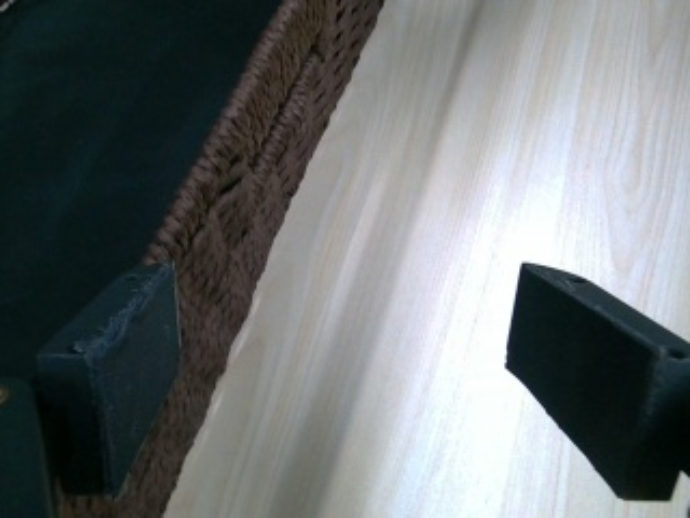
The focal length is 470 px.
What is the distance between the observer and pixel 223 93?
0.255m

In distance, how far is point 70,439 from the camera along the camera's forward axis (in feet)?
0.207

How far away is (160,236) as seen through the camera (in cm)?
12.5

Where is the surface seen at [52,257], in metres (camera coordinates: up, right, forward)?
(0.001, -0.136, 0.207)

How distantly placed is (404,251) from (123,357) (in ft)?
0.661

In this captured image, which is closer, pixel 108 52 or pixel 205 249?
pixel 205 249

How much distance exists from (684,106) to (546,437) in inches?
8.59

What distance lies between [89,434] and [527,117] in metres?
0.294

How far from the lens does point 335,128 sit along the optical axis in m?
0.289

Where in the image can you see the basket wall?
[261, 195]

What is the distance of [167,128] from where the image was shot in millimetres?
239

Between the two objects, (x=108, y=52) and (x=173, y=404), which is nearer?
(x=173, y=404)

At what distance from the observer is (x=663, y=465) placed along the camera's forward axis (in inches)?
2.87

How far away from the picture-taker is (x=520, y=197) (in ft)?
0.895

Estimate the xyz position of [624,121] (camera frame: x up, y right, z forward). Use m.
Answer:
(0.082, 0.166, 0.293)

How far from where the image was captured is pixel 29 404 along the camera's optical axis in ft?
0.189

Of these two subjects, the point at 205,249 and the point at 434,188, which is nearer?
the point at 205,249

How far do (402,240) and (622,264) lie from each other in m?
0.115
